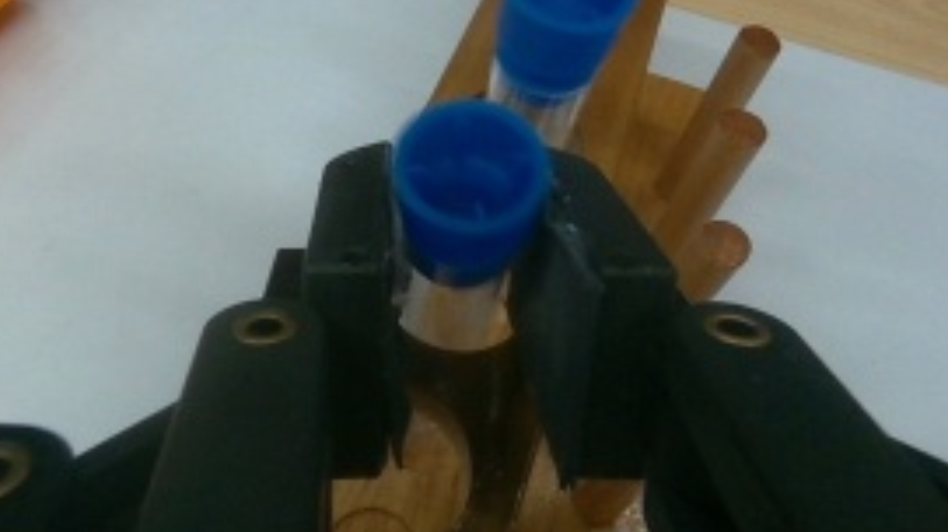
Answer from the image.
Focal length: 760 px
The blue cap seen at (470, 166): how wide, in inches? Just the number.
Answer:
0.6
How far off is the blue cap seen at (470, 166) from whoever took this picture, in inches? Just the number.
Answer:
3.5
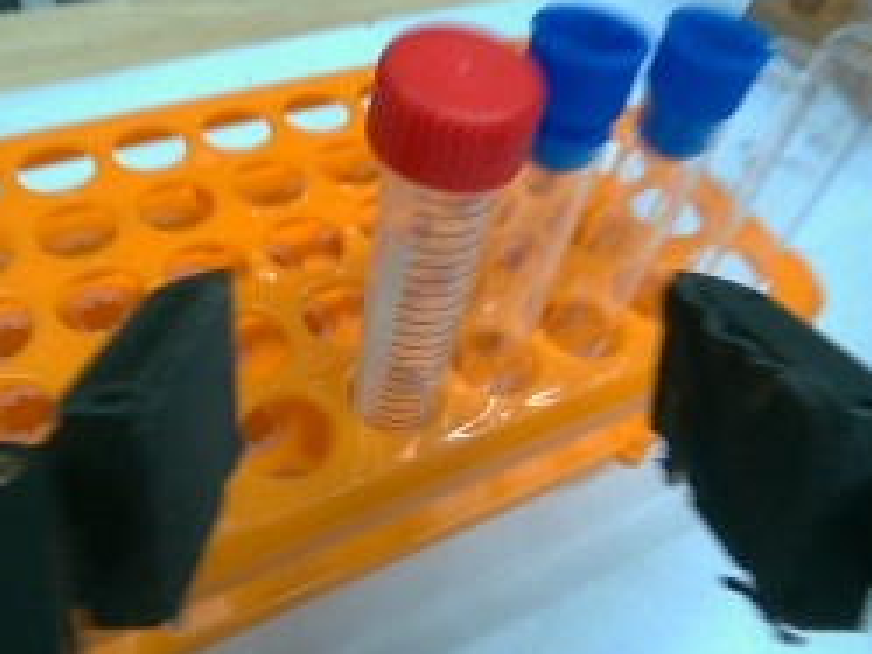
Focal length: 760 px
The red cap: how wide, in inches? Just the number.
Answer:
0.8
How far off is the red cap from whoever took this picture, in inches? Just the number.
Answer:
3.5
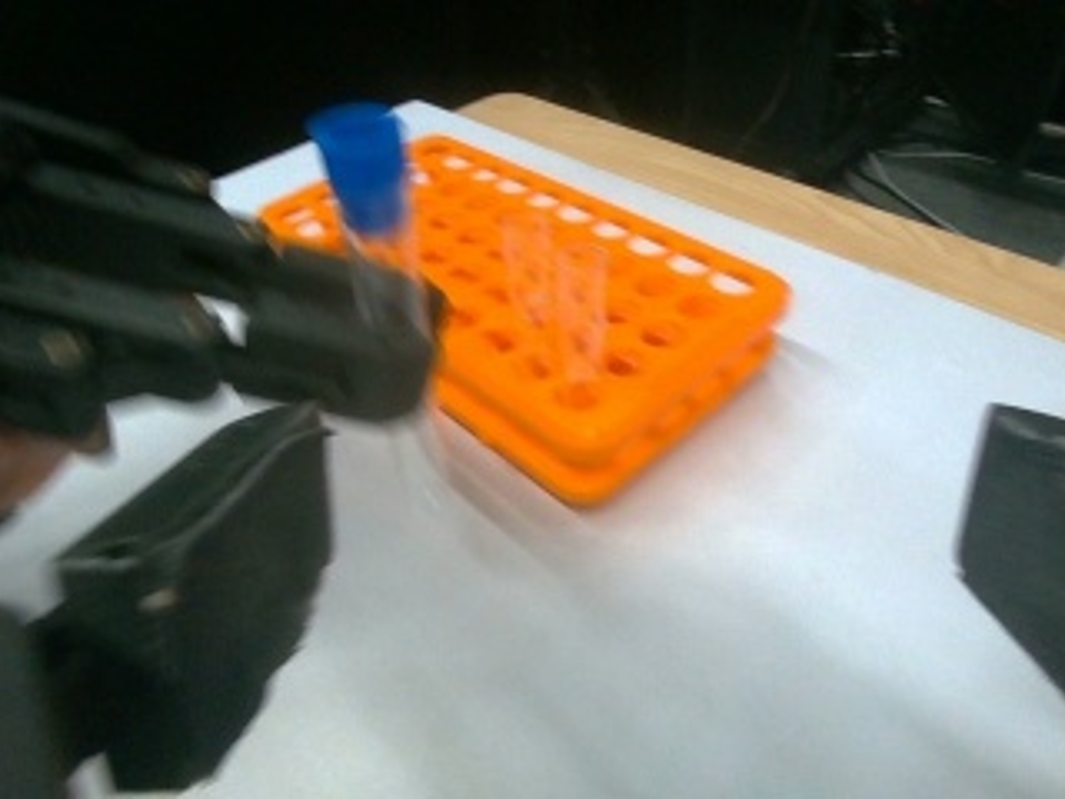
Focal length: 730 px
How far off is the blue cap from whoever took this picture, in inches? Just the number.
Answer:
5.0
